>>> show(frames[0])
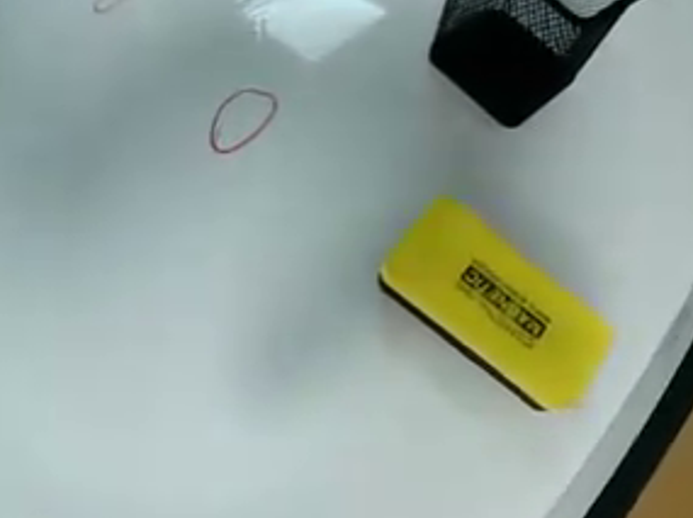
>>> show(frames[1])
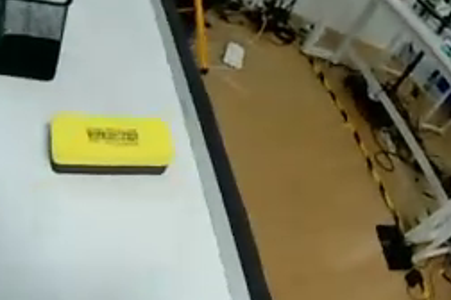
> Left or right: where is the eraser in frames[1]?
left
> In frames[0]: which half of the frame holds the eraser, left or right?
right
